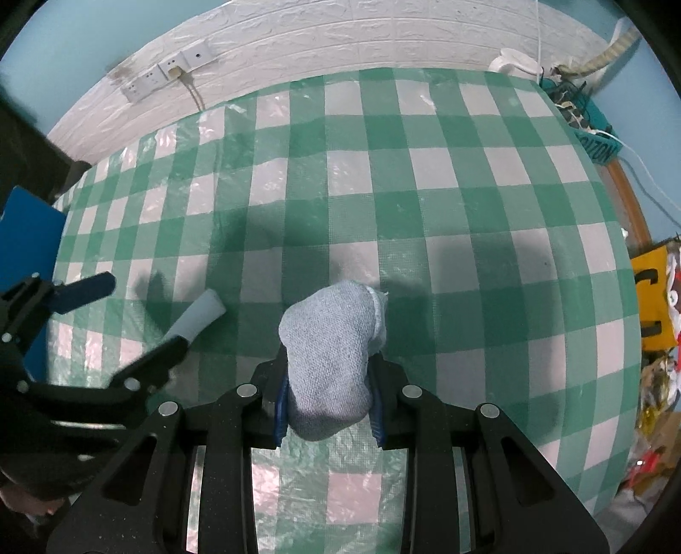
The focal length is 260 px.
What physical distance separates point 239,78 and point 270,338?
0.788 meters

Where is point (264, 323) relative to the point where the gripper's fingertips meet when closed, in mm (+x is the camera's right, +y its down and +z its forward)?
(-41, -7, 29)

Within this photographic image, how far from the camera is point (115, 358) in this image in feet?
0.542

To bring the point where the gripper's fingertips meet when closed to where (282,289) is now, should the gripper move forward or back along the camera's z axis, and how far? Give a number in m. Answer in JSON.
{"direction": "forward", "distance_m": 0.034}

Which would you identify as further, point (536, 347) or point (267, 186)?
point (267, 186)

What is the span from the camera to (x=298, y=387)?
0.262 feet

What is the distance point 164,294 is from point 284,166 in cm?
13.6

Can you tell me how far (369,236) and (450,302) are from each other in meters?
0.064

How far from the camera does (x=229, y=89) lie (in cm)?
61.3

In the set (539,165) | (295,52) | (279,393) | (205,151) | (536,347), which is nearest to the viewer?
(279,393)

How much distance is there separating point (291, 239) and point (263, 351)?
74mm

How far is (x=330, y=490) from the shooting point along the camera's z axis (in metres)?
0.116

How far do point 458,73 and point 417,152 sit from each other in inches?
4.21

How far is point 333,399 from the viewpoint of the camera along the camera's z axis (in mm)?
78

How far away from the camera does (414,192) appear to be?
0.533ft

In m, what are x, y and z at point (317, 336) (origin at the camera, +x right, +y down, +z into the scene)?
(-0.004, 0.020, 0.086)

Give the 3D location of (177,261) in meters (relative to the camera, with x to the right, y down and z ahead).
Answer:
(-0.119, -0.012, 0.181)

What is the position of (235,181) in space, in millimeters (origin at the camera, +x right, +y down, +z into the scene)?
(-74, -74, 187)

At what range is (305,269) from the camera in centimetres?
16.3

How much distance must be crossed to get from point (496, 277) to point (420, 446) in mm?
124

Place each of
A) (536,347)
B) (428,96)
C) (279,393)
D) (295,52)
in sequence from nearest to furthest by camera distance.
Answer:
(279,393) → (536,347) → (428,96) → (295,52)

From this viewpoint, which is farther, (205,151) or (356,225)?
(205,151)

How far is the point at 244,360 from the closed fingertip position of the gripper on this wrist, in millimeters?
62

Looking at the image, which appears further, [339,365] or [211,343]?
[211,343]

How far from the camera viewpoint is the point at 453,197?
15.6 centimetres

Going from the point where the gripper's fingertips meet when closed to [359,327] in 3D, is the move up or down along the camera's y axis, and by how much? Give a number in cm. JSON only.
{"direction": "up", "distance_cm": 1.9}

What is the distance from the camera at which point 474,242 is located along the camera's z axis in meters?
0.146
